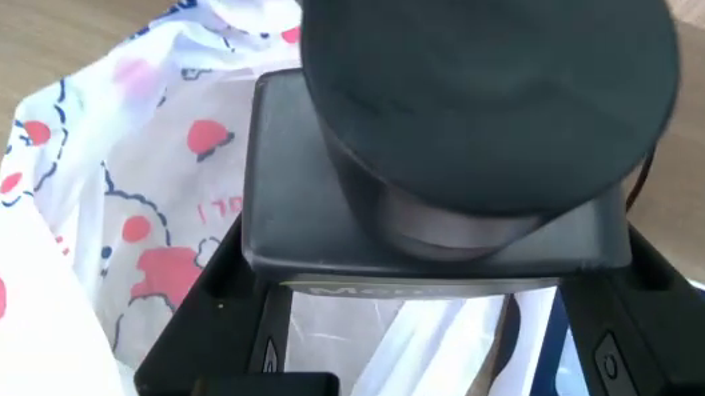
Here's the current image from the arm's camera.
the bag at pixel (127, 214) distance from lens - 0.279 meters
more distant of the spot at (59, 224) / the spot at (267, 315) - the spot at (59, 224)
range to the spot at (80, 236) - 0.255 meters
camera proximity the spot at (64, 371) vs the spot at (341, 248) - the spot at (341, 248)
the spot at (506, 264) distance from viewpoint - 0.072 meters
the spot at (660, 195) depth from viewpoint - 0.296 meters
